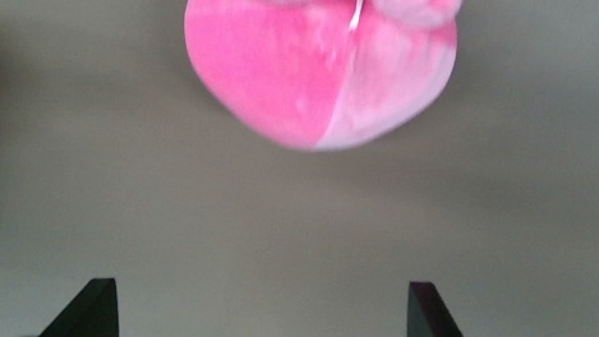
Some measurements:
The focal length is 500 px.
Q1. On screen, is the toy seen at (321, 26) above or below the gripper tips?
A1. above

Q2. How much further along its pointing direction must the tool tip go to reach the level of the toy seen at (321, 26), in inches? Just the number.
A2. 4.3

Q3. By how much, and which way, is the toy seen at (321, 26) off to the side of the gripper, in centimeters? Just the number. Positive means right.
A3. +2.3

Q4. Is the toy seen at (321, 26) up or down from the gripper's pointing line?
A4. up

